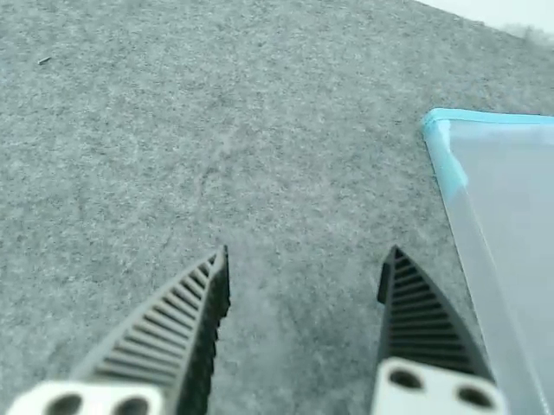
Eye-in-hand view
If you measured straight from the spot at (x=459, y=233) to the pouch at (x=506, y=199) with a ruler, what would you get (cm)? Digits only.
4.5
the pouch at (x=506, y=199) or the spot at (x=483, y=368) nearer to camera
spot at (x=483, y=368)
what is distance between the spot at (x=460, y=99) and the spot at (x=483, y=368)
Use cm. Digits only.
25.5
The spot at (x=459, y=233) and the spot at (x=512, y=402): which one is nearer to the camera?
spot at (x=512, y=402)
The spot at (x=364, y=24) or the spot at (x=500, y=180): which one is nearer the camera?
spot at (x=500, y=180)
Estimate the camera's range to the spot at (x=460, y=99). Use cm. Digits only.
28.9
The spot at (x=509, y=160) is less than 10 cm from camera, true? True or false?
False
